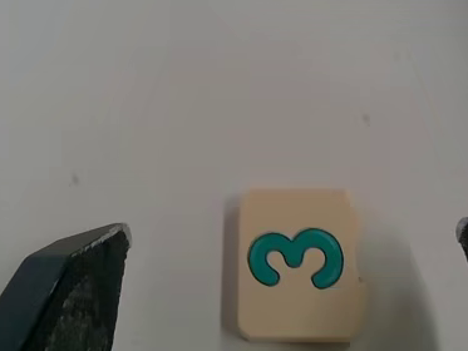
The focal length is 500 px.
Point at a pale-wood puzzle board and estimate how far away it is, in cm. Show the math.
Location: (301, 287)
Edge pixels: (301, 189), (301, 341)
Size in the image = 341 - 189 = 152 px
Physical size ≈ 3.6 cm
Depth = focal length · physical size / size in the image = 500 · 3.6 / 152 = 11.8 cm
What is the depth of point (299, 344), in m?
0.116
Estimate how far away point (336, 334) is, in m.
0.108
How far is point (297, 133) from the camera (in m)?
0.145
